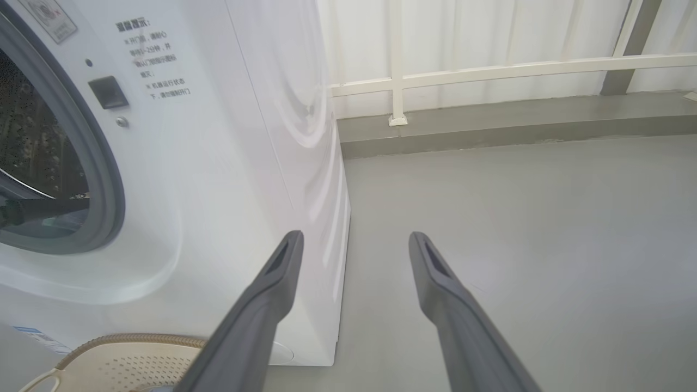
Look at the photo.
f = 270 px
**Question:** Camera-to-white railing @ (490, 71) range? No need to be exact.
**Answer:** 0.85 metres

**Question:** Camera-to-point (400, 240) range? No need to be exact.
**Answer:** 0.64 metres

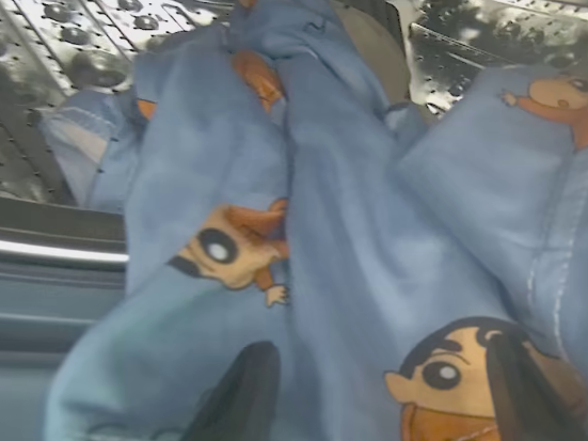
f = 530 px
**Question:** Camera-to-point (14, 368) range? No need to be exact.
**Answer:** 0.13 metres

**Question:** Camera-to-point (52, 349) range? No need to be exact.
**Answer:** 0.14 metres

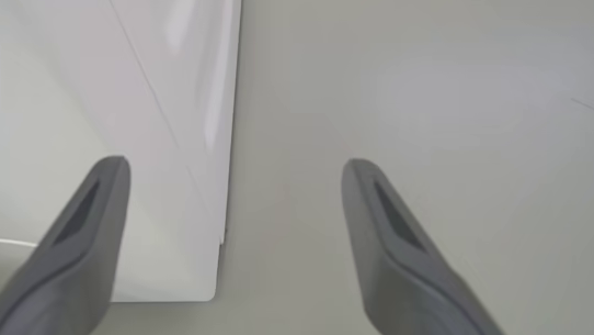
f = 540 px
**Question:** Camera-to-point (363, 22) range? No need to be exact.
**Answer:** 0.49 metres

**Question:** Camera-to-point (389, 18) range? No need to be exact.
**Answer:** 0.49 metres

